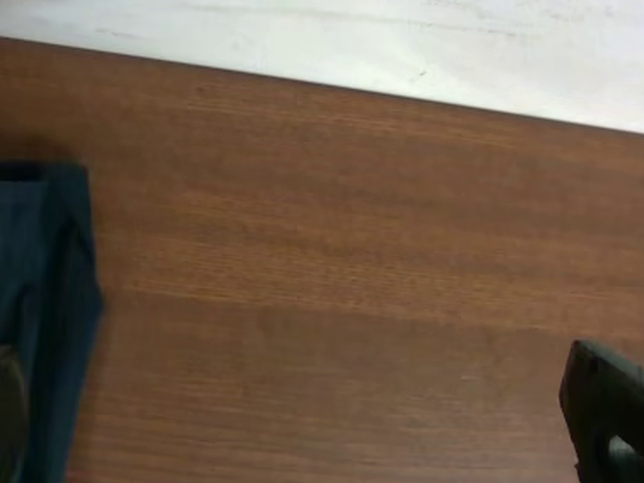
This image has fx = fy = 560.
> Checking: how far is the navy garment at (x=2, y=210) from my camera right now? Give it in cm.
28 cm.
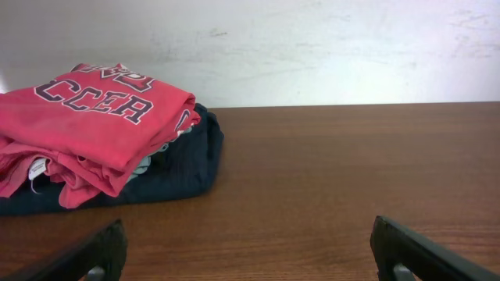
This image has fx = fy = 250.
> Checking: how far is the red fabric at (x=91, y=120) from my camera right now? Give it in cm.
29 cm.
